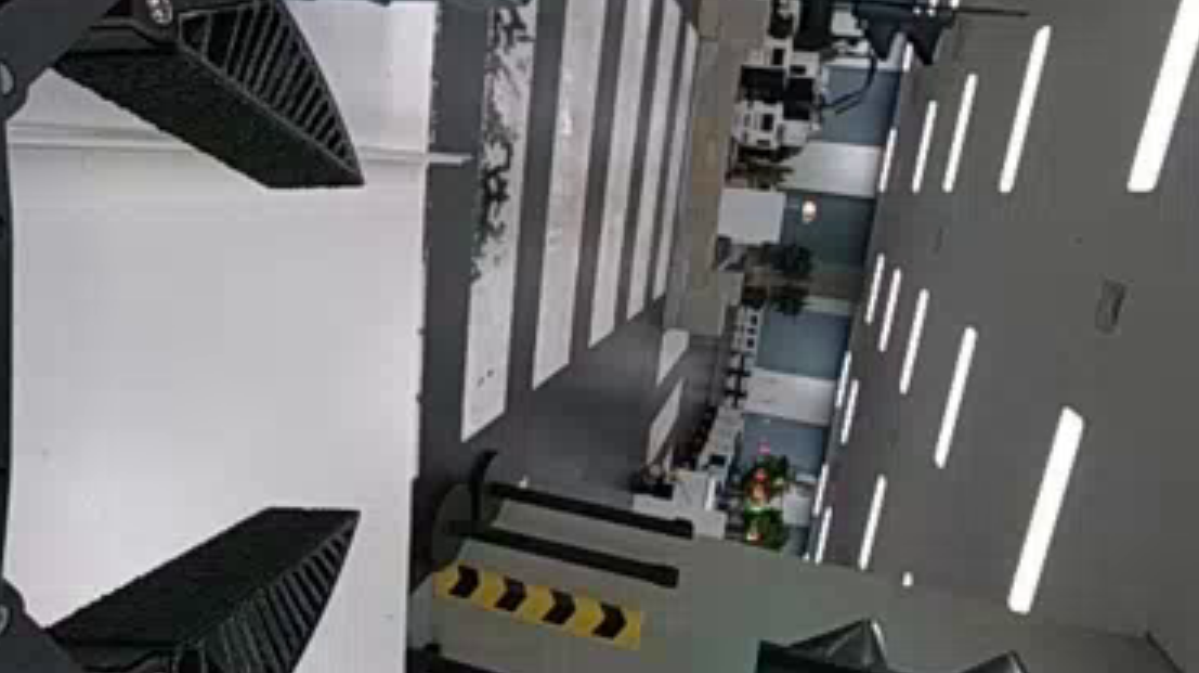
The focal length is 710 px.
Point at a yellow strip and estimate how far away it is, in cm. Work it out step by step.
Position in the image: (609, 622)
Edges: (436, 578), (641, 631)
Apparent span = sqrt((641 - 436)^2 + (631 - 578)^2) = 212 px
Actual span ≈ 78.5 cm
Distance = focal length * actual span / apparent span = 710 * 78.5 / 212 = 262.9 cm
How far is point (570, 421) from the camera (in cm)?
414.4
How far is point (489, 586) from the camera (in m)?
2.623
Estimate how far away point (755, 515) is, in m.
10.577
